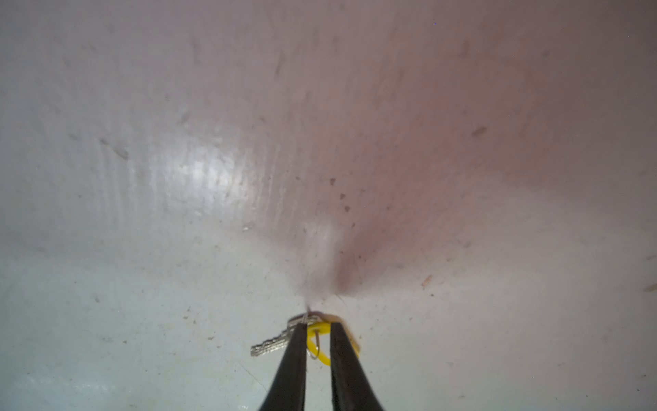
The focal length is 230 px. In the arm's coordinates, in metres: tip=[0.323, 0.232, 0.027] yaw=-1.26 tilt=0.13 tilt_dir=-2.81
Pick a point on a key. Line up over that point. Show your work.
Key: at (272, 344)
Where the gripper would land: (312, 300)
Error right in the picture ≈ -0.023 m
Error up in the picture ≈ -0.039 m
Picture right, in the arm's axes = (cos(yaw), sin(yaw)) = (cos(-1.26), sin(-1.26)) = (0.306, -0.952)
Picture up, in the arm's axes = (-sin(yaw), cos(yaw)) = (0.952, 0.306)
Move = error right · picture right + error up · picture up = -0.023 · (0.306, -0.952) + (-0.039) · (0.952, 0.306) = (-0.044, 0.010) m
New position = tip + move = (0.323, 0.232) + (-0.044, 0.010) = (0.279, 0.242) m
Distance to move = √((-0.044)² + 0.010²) = 0.045 m
Already lined up (within 0.02 m)? 0.045 ≥ 0.02, so no
